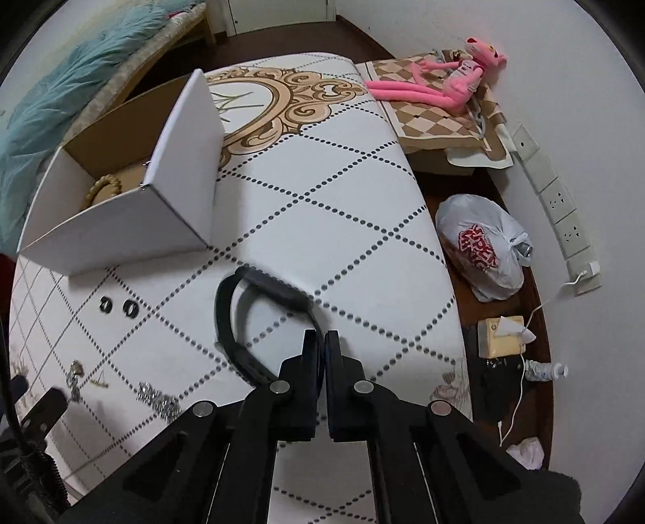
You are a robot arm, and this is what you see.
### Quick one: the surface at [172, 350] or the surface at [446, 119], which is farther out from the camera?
the surface at [446, 119]

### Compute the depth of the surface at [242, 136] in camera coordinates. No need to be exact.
182 millimeters

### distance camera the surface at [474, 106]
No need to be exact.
486 millimeters

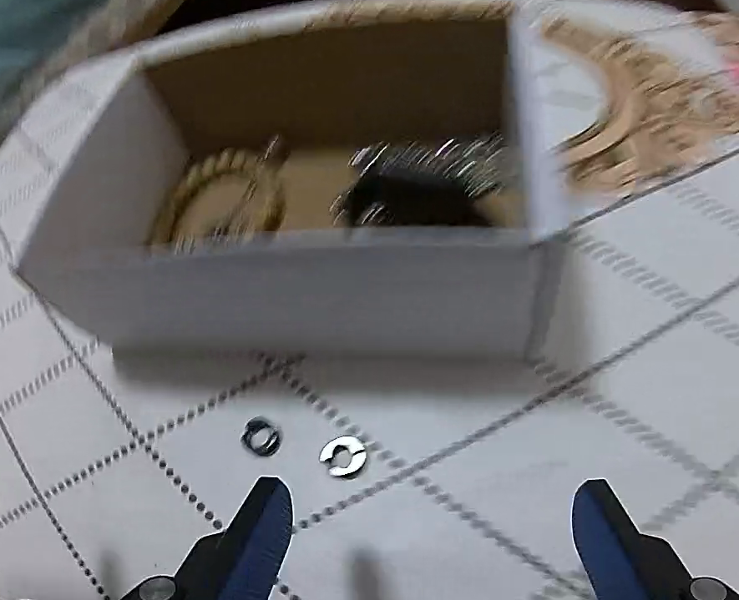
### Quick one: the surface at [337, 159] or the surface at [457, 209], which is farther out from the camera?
the surface at [337, 159]

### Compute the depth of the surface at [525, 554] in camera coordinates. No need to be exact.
140 millimeters

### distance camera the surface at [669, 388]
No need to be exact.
157 millimeters

